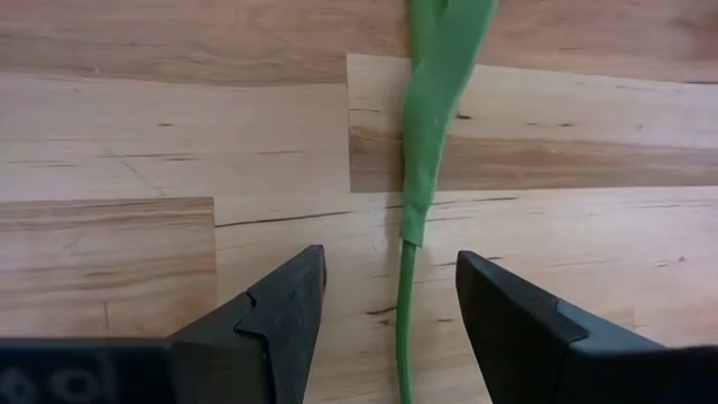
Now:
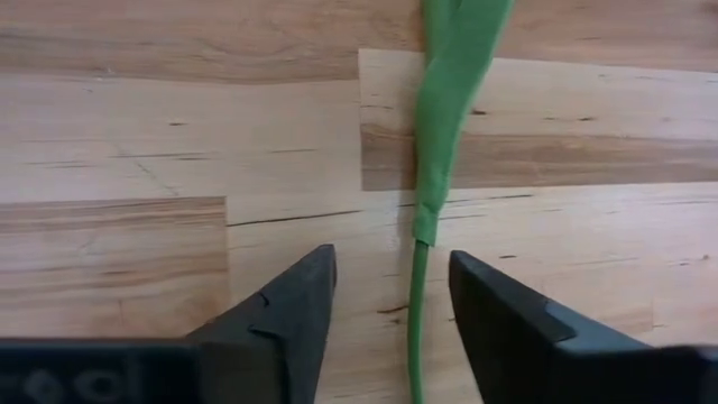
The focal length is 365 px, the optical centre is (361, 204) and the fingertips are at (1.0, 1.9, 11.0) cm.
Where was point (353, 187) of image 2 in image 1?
[342, 189]
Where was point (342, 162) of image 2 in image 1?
[331, 164]
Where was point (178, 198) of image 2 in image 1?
[166, 198]
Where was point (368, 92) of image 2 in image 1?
[356, 96]
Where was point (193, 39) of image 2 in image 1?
[182, 41]
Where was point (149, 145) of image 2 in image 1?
[137, 145]
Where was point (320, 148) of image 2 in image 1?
[308, 150]
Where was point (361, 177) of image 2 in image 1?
[350, 179]
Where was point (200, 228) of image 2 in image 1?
[187, 228]
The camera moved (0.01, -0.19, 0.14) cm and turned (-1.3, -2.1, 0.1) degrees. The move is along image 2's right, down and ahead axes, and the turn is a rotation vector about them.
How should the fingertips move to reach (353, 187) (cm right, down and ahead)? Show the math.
In image 1: (342, 189)
Lens distortion: small
Corrected for the turn = (342, 189) rotated by (1.3, 2.1, -0.1) degrees = (355, 181)
Parallax in y = 181 - 187 = -6 px, too small to triangulate
Depth ~ 9.3 cm
Right of the camera = (x - centre x) * depth / focal length = (353 - 361) * 9.3 / 365 = -0.2 cm
Down from the camera = (y - centre y) * depth / focal length = (187 - 204) * 9.3 / 365 = -0.4 cm
Offset = (right, down, depth) - fingertips = (-0.2, -0.4, 9.3) - (1.0, 1.9, 11.0) = (-1.2, -2.3, -1.7) cm
Between the fingers? no
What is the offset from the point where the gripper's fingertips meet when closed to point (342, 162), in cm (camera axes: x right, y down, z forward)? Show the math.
In image 1: (331, 164)
Lens distortion: small
Corrected for the turn = (331, 164) rotated by (1.3, 2.1, -0.1) degrees = (344, 156)
Parallax in y = 156 - 162 = -6 px, too small to triangulate
Depth ~ 9.2 cm
Right of the camera = (x - centre x) * depth / focal length = (342 - 361) * 9.2 / 365 = -0.5 cm
Down from the camera = (y - centre y) * depth / focal length = (162 - 204) * 9.2 / 365 = -1.1 cm
Offset = (right, down, depth) - fingertips = (-0.5, -1.1, 9.2) - (1.0, 1.9, 11.0) = (-1.5, -3.0, -1.8) cm
Between the fingers? no
